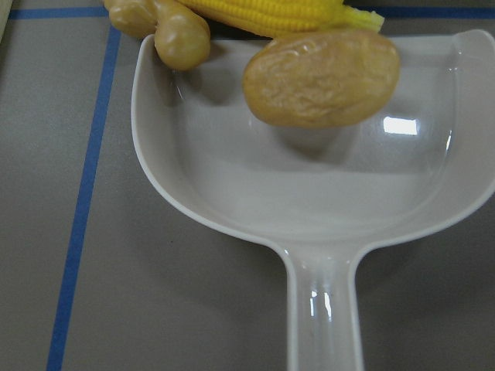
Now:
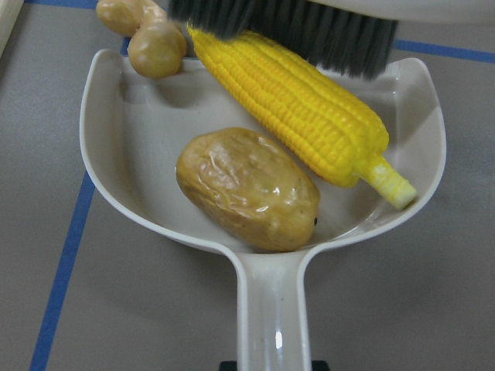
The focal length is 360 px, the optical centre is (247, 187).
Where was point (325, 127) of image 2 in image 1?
moved
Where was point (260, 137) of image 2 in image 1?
moved
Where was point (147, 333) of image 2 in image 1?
[155, 339]
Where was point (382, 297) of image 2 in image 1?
[398, 283]
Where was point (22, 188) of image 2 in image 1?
[21, 205]
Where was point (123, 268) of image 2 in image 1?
[126, 275]
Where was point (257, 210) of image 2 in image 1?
moved
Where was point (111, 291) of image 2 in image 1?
[116, 300]
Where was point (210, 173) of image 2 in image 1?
moved
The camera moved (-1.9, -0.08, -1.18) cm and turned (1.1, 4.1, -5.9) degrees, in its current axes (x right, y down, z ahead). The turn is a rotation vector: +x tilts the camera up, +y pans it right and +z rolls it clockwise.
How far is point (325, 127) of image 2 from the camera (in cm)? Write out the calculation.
Same point in image 1: it moved, so can't triangulate
Depth by eye: about 20.2 cm
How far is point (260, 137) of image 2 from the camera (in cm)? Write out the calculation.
Same point in image 1: it moved, so can't triangulate
Depth by eye: about 21.8 cm
